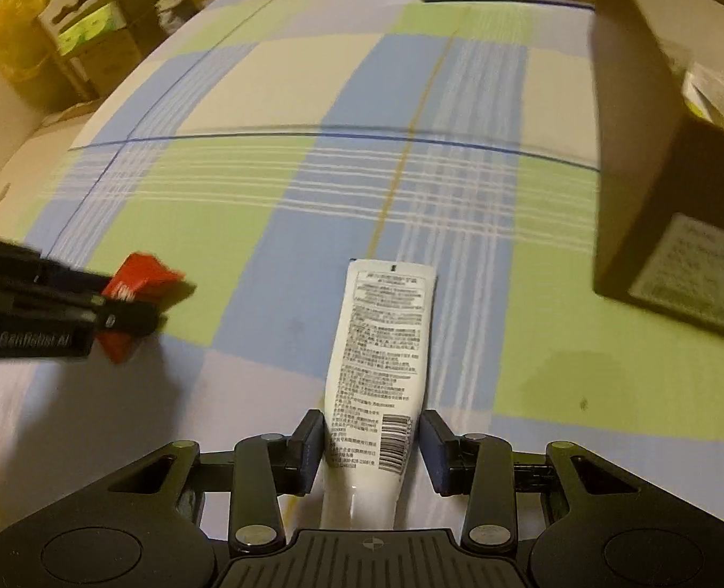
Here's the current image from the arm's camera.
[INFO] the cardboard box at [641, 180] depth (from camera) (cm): 13
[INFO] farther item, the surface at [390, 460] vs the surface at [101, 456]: surface at [101, 456]
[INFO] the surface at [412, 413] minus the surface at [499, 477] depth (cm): 7
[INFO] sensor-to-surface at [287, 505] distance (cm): 15
